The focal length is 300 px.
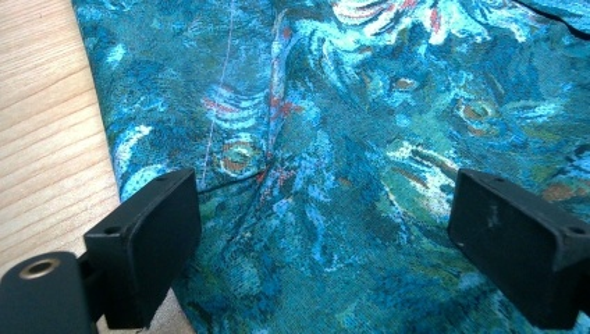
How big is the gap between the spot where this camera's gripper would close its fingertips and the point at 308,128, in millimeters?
23

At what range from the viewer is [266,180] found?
0.107 meters

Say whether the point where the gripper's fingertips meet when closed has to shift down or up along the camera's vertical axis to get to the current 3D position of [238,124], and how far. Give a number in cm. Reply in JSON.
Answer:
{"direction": "up", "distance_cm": 2.4}

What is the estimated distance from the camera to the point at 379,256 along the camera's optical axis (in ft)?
0.315

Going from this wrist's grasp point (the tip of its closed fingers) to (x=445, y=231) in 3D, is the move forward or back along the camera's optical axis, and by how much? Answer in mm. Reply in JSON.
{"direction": "back", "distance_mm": 19}

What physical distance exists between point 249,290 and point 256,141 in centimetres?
5.2

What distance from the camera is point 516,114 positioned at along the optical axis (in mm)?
122

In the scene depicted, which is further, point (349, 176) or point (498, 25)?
point (498, 25)

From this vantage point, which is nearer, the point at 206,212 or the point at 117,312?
the point at 117,312

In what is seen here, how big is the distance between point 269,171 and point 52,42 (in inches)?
5.02

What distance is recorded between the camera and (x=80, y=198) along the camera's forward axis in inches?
4.20

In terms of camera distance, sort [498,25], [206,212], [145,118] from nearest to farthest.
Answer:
[206,212] → [145,118] → [498,25]

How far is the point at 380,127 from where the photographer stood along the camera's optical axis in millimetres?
117

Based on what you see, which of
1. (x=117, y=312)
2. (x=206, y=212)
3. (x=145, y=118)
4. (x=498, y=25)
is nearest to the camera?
(x=117, y=312)

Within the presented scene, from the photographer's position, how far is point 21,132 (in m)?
0.119

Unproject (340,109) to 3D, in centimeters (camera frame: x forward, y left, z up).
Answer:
(12.0, -1.8, 2.3)

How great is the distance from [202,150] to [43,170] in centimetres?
6.0

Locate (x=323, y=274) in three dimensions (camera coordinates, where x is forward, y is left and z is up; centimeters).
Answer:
(9.4, -0.9, -3.3)

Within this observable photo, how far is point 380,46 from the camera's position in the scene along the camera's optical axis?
0.138m

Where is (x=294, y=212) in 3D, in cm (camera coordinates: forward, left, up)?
(10.1, 0.0, -1.5)

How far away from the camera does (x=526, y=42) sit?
141 mm

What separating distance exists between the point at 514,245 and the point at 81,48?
0.598 ft

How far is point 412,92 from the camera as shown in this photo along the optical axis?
12.7cm

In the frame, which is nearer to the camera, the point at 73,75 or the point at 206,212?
the point at 206,212

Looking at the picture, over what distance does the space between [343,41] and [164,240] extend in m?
0.112

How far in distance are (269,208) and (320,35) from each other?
0.272 ft

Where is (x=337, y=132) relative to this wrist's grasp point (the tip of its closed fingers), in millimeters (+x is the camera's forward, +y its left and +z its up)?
(2, -6, 21)
